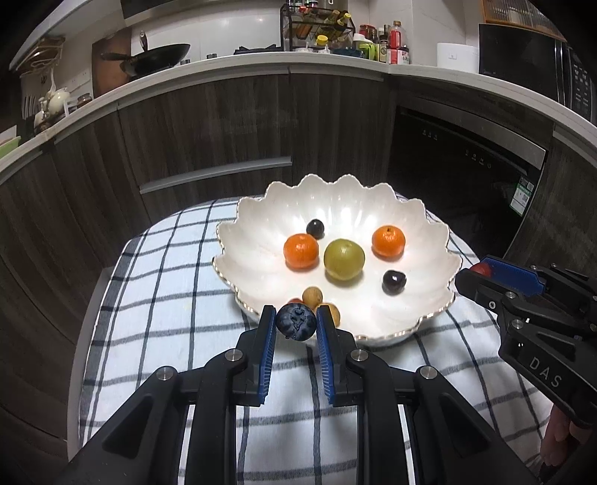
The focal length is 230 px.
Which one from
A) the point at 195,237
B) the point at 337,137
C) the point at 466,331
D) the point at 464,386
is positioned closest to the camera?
the point at 464,386

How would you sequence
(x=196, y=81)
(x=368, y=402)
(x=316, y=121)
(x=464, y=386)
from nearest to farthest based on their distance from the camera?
(x=368, y=402)
(x=464, y=386)
(x=196, y=81)
(x=316, y=121)

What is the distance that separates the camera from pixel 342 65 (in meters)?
0.56

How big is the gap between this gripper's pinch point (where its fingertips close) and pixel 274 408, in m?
0.11

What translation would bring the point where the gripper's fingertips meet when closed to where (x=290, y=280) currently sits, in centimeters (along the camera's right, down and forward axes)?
(-0.6, -0.3, 14.3)

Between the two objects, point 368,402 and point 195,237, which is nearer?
point 368,402

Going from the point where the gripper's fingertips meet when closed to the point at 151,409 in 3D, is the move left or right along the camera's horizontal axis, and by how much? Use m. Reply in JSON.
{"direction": "left", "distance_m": 0.043}

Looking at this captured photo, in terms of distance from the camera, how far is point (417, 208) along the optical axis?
0.29 metres

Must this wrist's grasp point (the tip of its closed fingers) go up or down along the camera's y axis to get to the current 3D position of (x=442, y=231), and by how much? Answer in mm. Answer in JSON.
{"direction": "up", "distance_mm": 63}

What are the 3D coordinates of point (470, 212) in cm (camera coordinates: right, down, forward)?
(49.1, -11.5, 50.3)

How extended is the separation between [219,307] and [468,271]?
0.24 metres

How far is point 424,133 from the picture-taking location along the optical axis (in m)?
0.58

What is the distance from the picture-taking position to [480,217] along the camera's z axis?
1.544 feet

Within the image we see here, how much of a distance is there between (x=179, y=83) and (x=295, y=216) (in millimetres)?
608

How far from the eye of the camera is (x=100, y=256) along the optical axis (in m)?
0.79

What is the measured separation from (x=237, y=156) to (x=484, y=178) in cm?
76.4

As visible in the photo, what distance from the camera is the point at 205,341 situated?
21.7 centimetres

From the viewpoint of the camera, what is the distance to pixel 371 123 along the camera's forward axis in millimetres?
742

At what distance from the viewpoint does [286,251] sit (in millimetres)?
275

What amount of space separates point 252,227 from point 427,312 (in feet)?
0.77

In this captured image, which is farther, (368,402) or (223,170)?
(223,170)

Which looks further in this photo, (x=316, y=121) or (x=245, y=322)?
(x=316, y=121)

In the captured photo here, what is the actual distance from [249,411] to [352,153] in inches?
34.55

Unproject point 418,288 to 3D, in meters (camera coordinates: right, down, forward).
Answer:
(0.143, 0.040, 0.239)

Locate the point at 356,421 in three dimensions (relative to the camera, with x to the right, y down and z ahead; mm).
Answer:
(52, 144, 154)

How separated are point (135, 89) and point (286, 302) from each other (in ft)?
2.50

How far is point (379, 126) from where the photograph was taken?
75.5 cm
